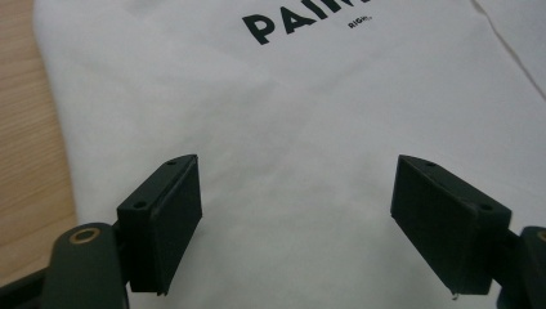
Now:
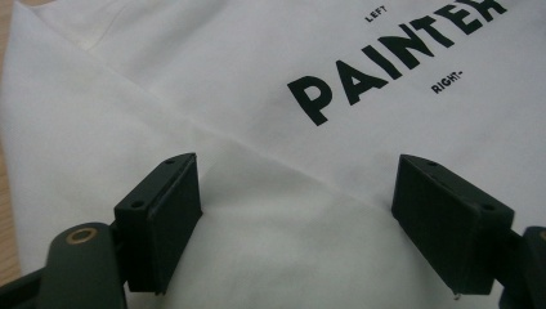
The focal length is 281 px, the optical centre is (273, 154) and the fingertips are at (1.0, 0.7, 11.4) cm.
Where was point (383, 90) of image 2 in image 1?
[312, 26]
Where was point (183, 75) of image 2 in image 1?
[168, 13]
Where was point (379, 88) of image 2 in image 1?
[309, 24]
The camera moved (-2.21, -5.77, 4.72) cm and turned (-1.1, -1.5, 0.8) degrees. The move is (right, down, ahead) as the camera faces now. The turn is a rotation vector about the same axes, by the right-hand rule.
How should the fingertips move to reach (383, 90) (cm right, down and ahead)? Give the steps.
Same point in image 1: (312, 26)
Lens distortion: small
Corrected for the turn = (312, 26) rotated by (1.1, 1.5, -0.8) degrees = (318, 18)
Shift in y = 18 - 90 = -72 px
Pixels from centre = 18 - 154 = -136 px
Depth = (focal length × move down - pixels from centre × move ahead) / shift = (281 × (-5.77) - (-136) × 4.72) / (-72) = (-1621.37 - (-641.92)) / (-72) = -979.45 / (-72) = 13.6 cm
Right of the camera = (x - centre x) × depth / focal length = (383 - 273) × 13.6 / 281 = 5.3 cm
Down from the camera = (y - centre y) × depth / focal length = (90 - 154) × 13.6 / 281 = -3.1 cm
Offset = (right, down, depth) - fingertips = (5.3, -3.1, 13.6) - (1.0, 0.7, 11.4) = (4.3, -3.8, 2.2) cm
Would closing now pinch that exact spot? no
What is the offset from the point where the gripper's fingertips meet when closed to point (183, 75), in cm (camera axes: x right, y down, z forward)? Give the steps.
Same point in image 1: (168, 13)
Lens distortion: small
Corrected for the turn = (168, 13) rotated by (1.1, 1.5, -0.8) degrees = (173, 9)
Shift in y = 9 - 75 = -66 px
Pixels from centre = 9 - 154 = -145 px
Depth = (focal length × move down - pixels from centre × move ahead) / shift = (281 × (-5.77) - (-145) × 4.72) / (-66) = (-1621.37 - (-684.4)) / (-66) = -936.97 / (-66) = 14.2 cm
Right of the camera = (x - centre x) × depth / focal length = (183 - 273) × 14.2 / 281 = -4.5 cm
Down from the camera = (y - centre y) × depth / focal length = (75 - 154) × 14.2 / 281 = -4.0 cm
Offset = (right, down, depth) - fingertips = (-4.5, -4.0, 14.2) - (1.0, 0.7, 11.4) = (-5.5, -4.7, 2.8) cm
Would closing now pinch that exact spot? no
